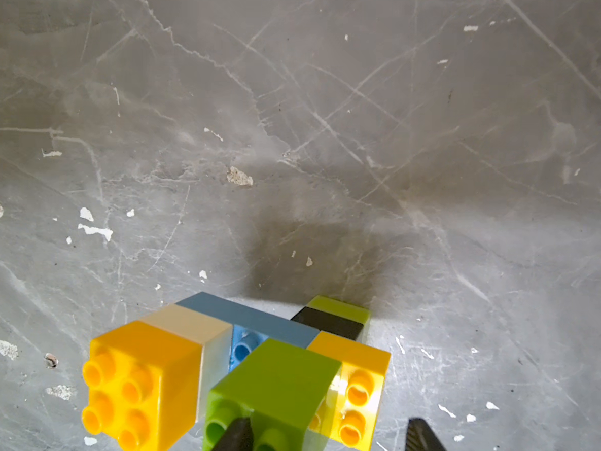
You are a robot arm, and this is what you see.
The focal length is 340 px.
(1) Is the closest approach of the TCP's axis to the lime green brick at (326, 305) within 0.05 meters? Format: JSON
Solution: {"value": true}
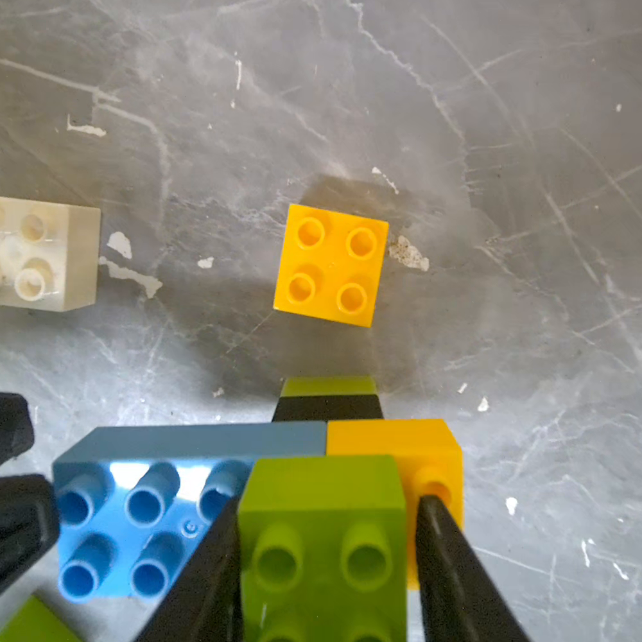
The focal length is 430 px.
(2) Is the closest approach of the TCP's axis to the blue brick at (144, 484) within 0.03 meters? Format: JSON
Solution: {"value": false}
